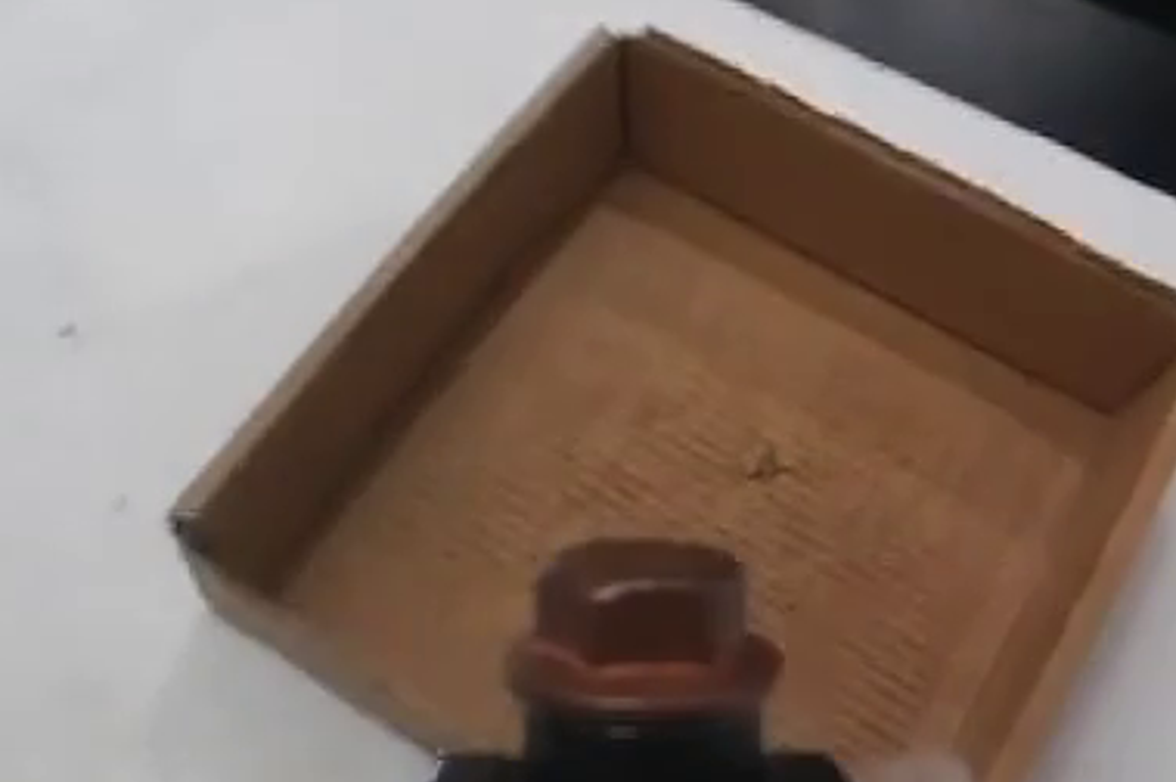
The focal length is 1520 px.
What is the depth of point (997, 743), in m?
0.285
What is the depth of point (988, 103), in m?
0.399
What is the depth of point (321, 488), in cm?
30.6
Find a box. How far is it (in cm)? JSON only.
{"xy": [693, 311], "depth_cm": 35.5}
